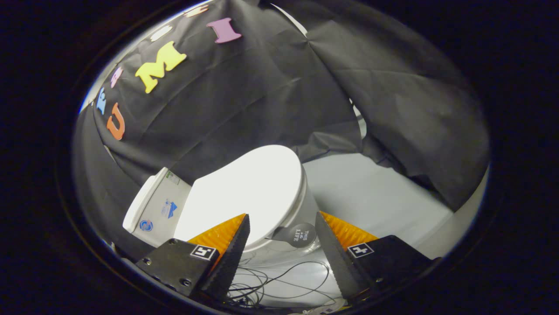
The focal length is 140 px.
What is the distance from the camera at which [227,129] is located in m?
0.85

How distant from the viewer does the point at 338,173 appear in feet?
2.70

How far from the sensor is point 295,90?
0.75 m

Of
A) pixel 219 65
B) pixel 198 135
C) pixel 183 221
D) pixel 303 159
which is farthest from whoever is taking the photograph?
pixel 303 159

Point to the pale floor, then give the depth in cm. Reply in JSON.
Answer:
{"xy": [375, 197], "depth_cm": 55.3}

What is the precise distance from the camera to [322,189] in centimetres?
78.2

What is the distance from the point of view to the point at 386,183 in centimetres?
57.7

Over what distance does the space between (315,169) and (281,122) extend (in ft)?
1.42

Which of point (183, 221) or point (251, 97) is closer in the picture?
point (183, 221)

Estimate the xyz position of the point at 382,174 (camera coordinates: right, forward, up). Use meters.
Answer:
(0.543, 0.625, -0.097)

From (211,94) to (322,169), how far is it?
918 mm

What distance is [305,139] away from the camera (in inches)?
37.85

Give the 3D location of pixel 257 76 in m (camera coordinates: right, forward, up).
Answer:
(-0.152, 0.676, 0.555)

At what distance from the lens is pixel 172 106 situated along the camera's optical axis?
2.121ft

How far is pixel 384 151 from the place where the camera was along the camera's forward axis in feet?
2.25

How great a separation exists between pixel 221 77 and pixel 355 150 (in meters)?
1.04

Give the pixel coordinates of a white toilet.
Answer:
[301, 210]

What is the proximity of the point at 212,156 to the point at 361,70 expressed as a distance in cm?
108.5

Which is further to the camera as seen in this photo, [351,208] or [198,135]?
[198,135]
